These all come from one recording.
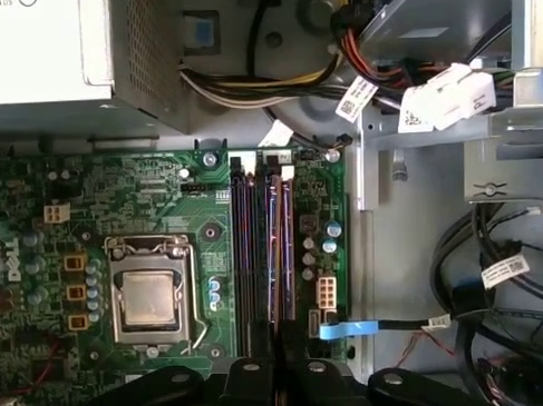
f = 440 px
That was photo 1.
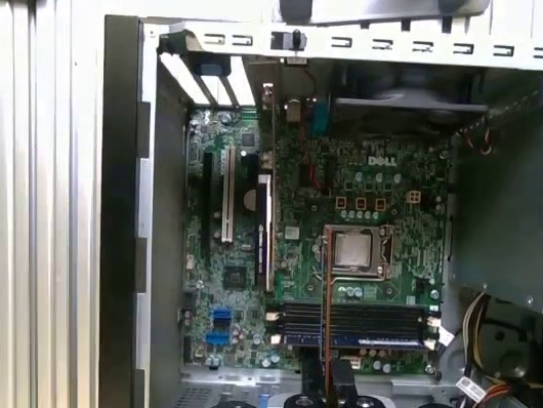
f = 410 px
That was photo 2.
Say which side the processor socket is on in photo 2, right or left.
right
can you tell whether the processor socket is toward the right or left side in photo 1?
left
